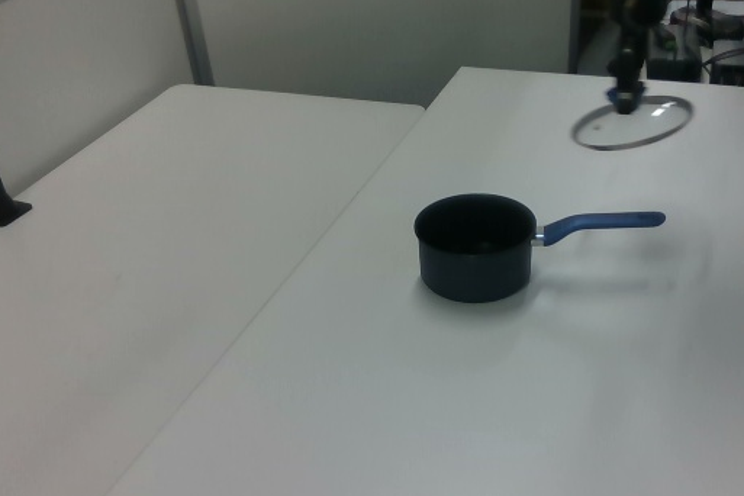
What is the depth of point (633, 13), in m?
1.137
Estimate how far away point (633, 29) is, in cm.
114.9
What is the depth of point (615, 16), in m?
1.154
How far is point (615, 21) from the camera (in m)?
1.157
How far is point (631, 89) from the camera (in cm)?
117.3
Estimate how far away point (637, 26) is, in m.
1.146
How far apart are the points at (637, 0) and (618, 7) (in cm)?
2.6
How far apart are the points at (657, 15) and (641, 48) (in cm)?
4.9
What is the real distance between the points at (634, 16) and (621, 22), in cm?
1.9
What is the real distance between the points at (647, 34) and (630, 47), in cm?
6.1
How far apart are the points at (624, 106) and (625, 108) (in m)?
0.004
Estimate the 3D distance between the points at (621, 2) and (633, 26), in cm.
3.5
